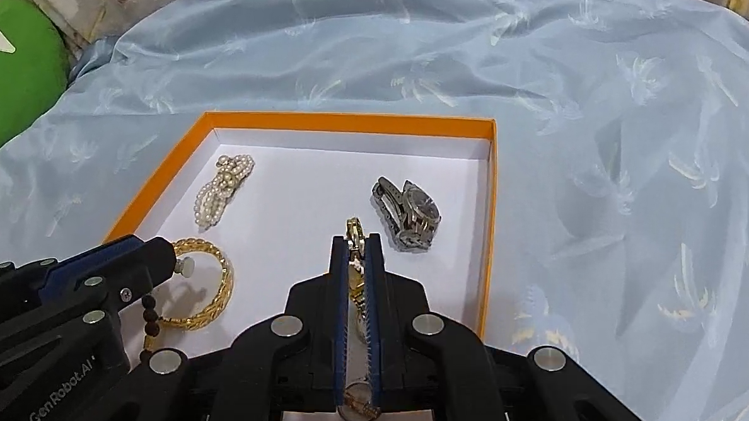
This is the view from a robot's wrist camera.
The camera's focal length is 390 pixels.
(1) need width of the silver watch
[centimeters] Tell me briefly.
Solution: Just about 3.0 centimeters.
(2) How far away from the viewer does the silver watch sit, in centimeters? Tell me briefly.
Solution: 19.6 centimeters.
